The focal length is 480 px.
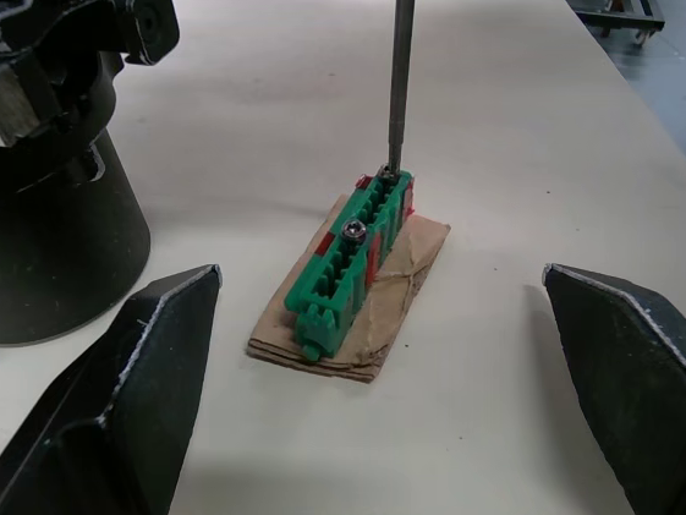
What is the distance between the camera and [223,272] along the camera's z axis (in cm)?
11.7

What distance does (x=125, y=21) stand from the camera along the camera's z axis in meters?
0.07

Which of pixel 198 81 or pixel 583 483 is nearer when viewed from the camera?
pixel 583 483

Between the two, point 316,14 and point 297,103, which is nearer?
point 297,103

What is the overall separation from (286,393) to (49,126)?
6.3cm

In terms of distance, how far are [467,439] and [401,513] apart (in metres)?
0.02

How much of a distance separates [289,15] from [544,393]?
0.20 metres

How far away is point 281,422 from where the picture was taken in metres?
0.09

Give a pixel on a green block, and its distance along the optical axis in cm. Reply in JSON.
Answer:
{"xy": [349, 259], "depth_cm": 10.0}

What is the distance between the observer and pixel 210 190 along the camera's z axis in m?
0.14

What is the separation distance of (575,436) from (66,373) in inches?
3.36

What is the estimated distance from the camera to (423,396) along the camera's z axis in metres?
0.10

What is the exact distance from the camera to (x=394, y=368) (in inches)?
3.92

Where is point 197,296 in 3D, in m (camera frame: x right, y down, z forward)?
(-0.026, 0.007, 0.086)

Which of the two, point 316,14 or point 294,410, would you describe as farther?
point 316,14

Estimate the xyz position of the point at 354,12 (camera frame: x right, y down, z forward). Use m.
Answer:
(0.005, -0.114, 0.222)

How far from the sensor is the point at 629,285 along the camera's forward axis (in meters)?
0.08

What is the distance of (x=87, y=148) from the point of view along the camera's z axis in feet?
0.28
